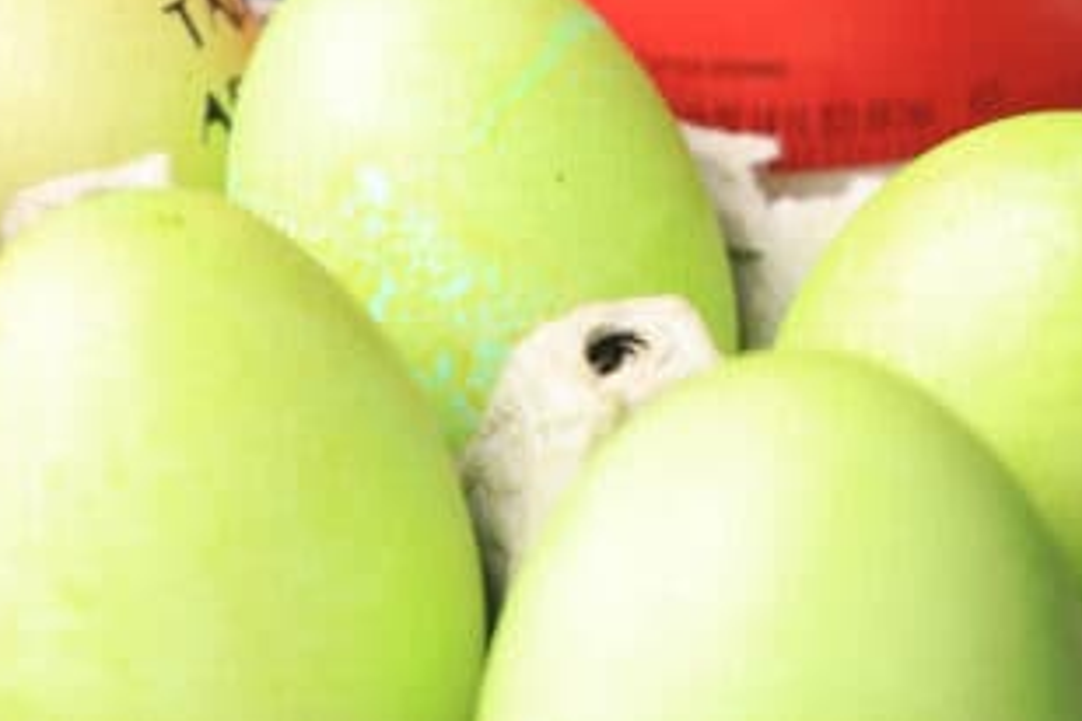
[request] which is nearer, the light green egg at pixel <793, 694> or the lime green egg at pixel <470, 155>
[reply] The light green egg.
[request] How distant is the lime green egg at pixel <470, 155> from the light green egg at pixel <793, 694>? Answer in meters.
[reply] 0.078 m.
